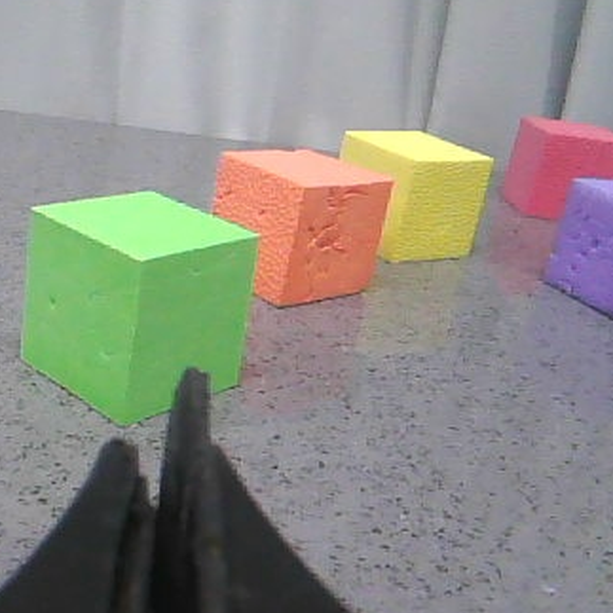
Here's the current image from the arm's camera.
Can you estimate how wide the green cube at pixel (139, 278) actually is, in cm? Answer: Best guess: 8.1 cm.
